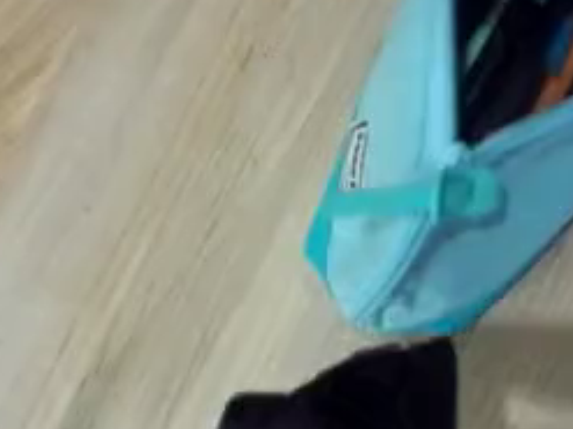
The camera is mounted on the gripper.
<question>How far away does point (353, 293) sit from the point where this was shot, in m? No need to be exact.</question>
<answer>0.31 metres</answer>
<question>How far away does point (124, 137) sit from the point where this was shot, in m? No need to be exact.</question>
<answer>0.42 metres</answer>
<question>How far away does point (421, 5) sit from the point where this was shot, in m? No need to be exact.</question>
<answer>0.29 metres</answer>
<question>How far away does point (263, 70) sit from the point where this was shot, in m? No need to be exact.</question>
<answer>0.41 metres</answer>
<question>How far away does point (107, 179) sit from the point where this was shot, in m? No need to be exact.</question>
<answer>0.42 metres</answer>
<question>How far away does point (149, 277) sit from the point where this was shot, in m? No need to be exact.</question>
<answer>0.40 metres</answer>
